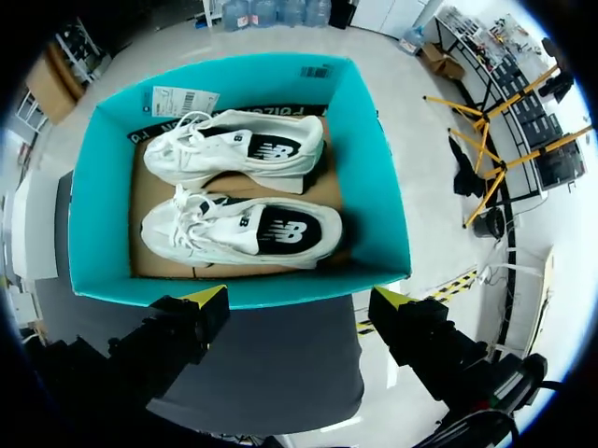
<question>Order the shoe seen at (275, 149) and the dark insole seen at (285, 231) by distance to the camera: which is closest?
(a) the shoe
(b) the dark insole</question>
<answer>b</answer>
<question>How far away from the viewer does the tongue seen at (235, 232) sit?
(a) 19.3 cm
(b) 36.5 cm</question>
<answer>a</answer>
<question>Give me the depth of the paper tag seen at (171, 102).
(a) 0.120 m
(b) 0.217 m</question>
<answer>b</answer>
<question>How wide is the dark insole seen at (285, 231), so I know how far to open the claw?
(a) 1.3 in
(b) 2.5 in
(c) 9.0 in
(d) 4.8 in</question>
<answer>b</answer>
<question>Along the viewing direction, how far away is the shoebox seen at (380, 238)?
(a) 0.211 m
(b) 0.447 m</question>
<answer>a</answer>
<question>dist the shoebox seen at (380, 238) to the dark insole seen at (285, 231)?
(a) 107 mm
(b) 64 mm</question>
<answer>a</answer>
